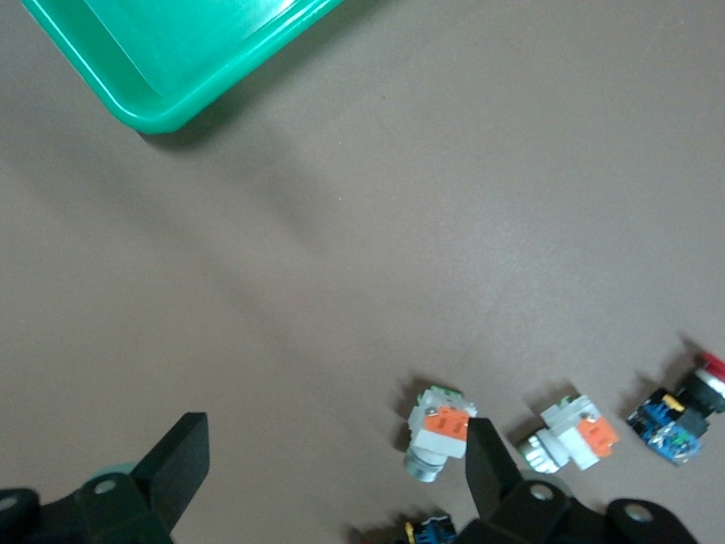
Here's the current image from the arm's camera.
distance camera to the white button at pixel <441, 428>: 29.5 centimetres
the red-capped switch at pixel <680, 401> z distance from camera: 30.8 centimetres
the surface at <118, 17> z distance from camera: 24.8 centimetres
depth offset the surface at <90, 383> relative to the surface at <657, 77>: 4.1 centimetres
